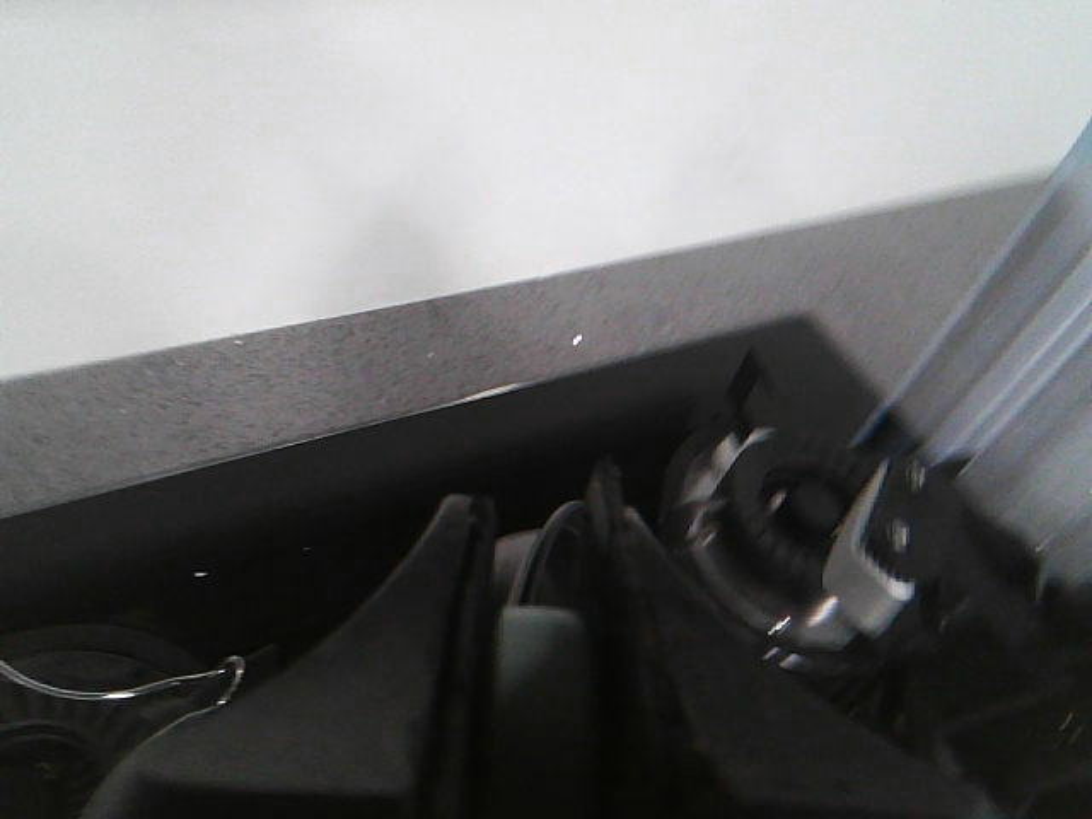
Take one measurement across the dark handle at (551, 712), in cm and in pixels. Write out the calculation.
True size ≈ 1.1 cm
Opposite edges: (492, 712), (594, 712)
Apparent size = 594 − 492 = 102 px
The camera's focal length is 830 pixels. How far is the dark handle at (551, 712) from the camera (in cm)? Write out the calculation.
Depth = focal length × true size / apparent size = 830 × 1.1 / 102 = 9.0 cm
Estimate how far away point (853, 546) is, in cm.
28.5
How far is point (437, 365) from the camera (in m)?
0.584
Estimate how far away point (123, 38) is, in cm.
39.4
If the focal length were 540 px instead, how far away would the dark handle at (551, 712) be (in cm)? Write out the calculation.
Depth = focal length × true size / apparent size = 540 × 1.1 / 102 = 5.8 cm
